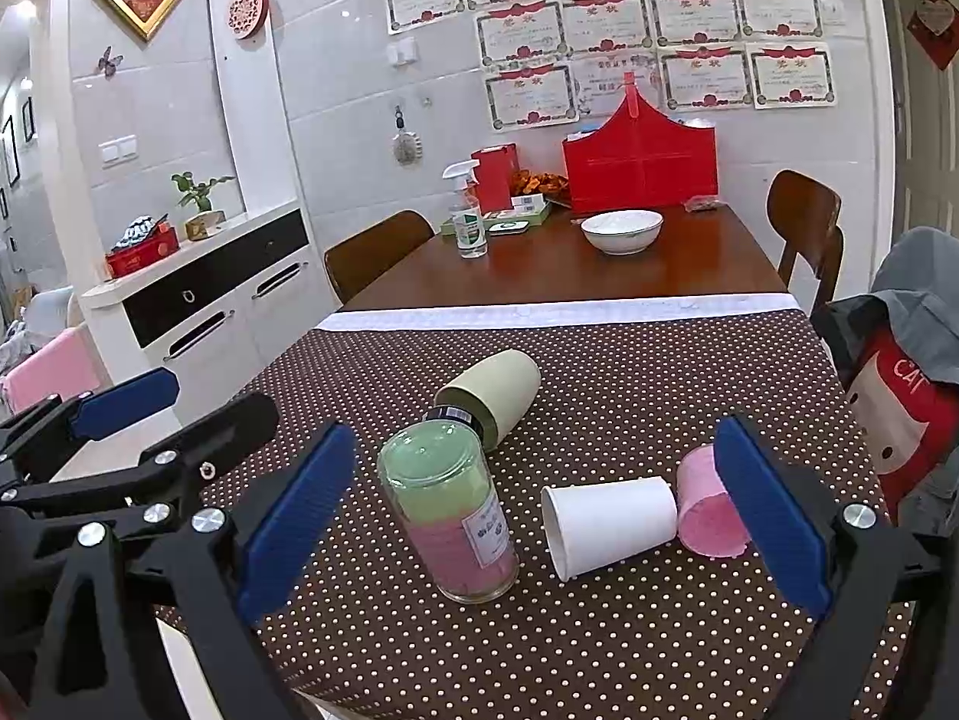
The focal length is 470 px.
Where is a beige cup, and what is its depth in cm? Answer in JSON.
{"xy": [493, 392], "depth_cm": 43.4}
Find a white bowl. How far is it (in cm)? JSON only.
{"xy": [622, 230], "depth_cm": 95.4}
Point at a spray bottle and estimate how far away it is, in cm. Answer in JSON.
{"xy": [468, 219], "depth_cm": 102.8}
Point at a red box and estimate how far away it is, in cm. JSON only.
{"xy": [638, 157], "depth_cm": 118.2}
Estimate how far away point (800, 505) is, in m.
0.073
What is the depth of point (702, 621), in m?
0.242
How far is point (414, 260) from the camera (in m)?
1.119
